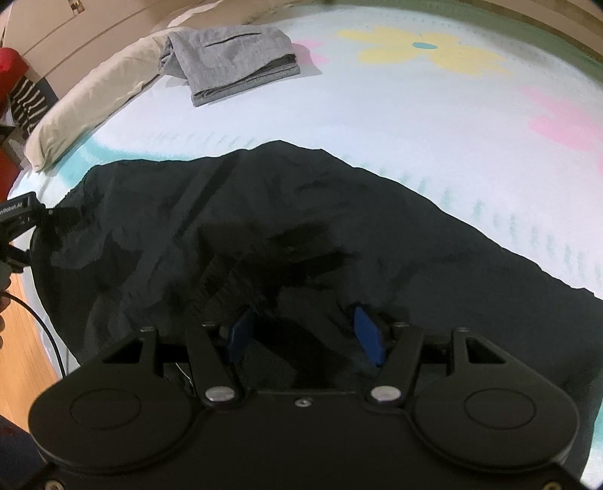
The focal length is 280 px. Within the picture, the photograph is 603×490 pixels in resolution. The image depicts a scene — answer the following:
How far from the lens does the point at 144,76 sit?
0.475 metres

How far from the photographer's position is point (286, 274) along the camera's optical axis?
16.5cm

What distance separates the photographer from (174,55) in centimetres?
36.5

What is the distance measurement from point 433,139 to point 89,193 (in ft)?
1.315

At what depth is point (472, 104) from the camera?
0.913 ft

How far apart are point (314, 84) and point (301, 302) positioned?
320 millimetres

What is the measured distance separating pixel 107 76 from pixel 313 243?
626mm

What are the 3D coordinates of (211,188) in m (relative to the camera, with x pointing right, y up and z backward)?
(-0.081, 0.052, -0.228)

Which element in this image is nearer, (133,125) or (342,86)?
(342,86)

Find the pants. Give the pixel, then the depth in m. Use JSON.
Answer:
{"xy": [301, 225], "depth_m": 0.180}

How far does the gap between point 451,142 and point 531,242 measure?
0.429 feet

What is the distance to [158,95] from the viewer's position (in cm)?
44.1

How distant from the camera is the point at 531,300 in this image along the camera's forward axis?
0.144 metres

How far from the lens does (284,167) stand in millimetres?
224

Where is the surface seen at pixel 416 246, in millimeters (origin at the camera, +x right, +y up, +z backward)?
(73, 2, -177)

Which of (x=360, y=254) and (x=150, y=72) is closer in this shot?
(x=360, y=254)

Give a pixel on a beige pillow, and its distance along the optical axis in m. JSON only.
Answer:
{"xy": [94, 101], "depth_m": 0.402}

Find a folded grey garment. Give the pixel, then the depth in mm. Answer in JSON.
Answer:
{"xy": [234, 63], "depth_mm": 351}

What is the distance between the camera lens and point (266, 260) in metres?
0.170

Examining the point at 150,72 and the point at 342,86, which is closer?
the point at 342,86
